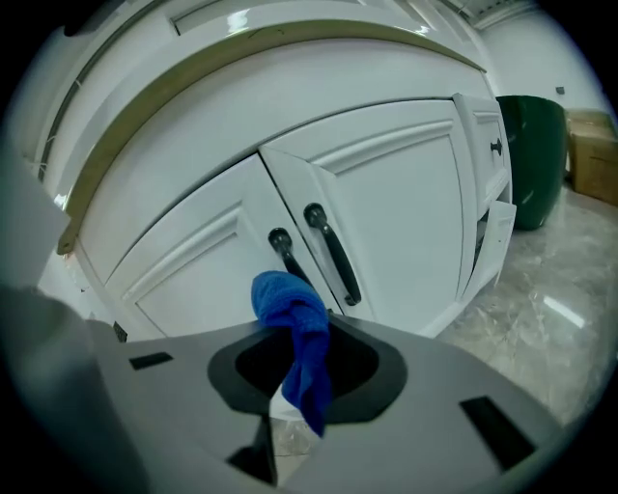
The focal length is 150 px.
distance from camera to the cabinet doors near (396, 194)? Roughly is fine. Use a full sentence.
Measured from the camera, the cabinet doors near (396, 194) is 6 in away.
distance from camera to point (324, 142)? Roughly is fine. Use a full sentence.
Measured from the camera, point (324, 142) is 4 in away.
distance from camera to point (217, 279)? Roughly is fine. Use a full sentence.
Measured from the camera, point (217, 279) is 5 in away.
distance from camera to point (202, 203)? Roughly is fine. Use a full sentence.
Measured from the camera, point (202, 203) is 4 in away.
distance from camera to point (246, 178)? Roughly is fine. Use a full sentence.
Measured from the camera, point (246, 178) is 4 in away.
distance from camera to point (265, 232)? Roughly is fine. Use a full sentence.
Measured from the camera, point (265, 232) is 5 in away.
